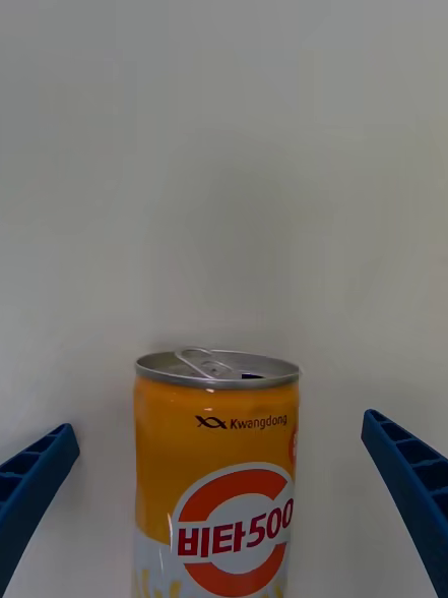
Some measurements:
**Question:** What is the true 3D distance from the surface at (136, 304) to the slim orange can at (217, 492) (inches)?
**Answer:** 2.8 in

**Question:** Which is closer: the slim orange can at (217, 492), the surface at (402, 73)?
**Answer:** the slim orange can at (217, 492)

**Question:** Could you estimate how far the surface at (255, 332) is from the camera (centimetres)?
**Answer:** 15.8 cm

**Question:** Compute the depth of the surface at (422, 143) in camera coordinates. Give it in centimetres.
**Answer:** 18.0 cm

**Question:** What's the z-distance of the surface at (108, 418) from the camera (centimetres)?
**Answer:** 14.1 cm

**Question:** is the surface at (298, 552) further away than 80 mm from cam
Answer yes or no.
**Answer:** yes

